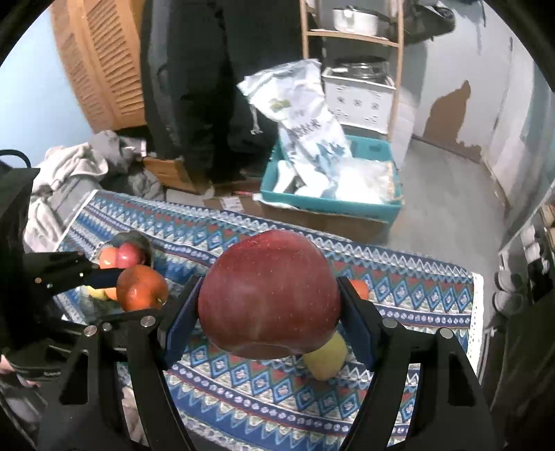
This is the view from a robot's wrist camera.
Pixel [162, 287] sits 15 cm from the camera.
In camera coordinates, pixel [419, 155] has a depth of 107 cm.
Pixel [416, 92] lies at a distance from pixel [275, 366] of about 109 cm.
Pixel [413, 294] lies at roughly 30 cm from the camera.
